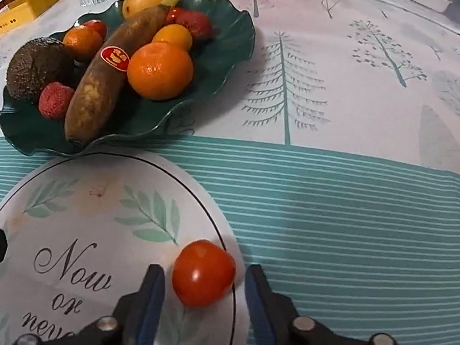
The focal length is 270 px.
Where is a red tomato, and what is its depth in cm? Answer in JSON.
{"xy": [204, 271], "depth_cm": 10.9}
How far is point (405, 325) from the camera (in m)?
0.10
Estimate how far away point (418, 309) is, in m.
0.10
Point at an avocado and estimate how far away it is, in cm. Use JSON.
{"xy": [43, 61], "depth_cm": 16.6}
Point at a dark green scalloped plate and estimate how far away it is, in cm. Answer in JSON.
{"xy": [137, 116], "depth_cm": 17.8}
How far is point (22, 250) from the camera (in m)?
0.15
